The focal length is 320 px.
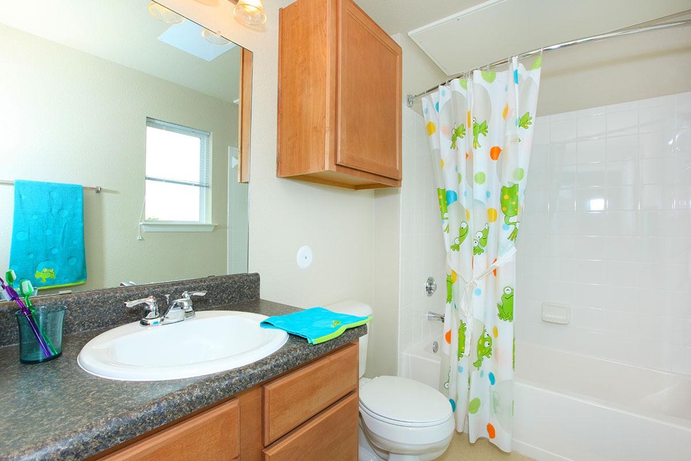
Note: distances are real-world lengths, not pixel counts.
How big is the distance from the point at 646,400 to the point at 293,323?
2.21 metres

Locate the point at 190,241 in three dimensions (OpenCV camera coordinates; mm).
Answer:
(-581, 40, 1181)

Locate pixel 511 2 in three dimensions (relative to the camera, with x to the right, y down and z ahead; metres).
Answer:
(0.84, -1.15, 1.59)

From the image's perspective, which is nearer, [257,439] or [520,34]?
[257,439]

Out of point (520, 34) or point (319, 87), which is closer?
point (319, 87)

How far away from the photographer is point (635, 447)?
1.37 meters

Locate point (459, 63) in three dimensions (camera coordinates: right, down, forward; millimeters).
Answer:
(799, -1175, 2215)

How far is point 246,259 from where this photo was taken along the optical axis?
134 cm

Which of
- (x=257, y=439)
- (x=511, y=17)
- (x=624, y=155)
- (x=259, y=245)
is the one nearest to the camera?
(x=257, y=439)

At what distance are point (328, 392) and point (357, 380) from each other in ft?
0.48

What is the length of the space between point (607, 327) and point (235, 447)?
94.0 inches

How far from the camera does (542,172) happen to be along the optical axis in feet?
7.53

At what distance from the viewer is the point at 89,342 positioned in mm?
790

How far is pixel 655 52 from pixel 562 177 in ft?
2.60

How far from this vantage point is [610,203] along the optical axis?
205 cm

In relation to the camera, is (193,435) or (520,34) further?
(520,34)

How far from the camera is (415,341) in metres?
2.11

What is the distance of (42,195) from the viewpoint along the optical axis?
2.79 feet

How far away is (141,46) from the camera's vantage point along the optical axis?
3.41 ft

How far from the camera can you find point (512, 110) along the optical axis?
1.52 meters

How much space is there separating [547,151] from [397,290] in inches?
59.5

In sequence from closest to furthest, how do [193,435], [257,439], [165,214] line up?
[193,435] < [257,439] < [165,214]

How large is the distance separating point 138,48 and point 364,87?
0.86 m
